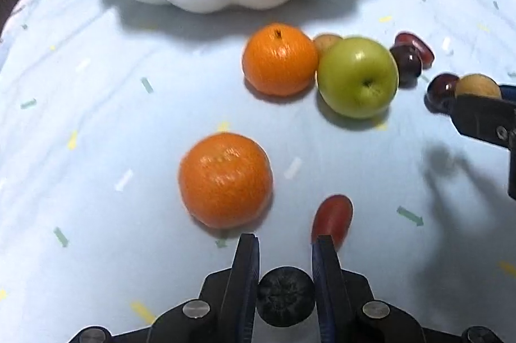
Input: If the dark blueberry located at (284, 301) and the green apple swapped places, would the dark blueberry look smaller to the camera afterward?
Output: yes
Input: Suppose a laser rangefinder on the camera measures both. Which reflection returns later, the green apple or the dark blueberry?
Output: the green apple
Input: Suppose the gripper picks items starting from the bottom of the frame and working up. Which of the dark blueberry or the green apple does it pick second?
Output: the green apple
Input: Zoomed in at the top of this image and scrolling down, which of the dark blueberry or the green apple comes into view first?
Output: the green apple
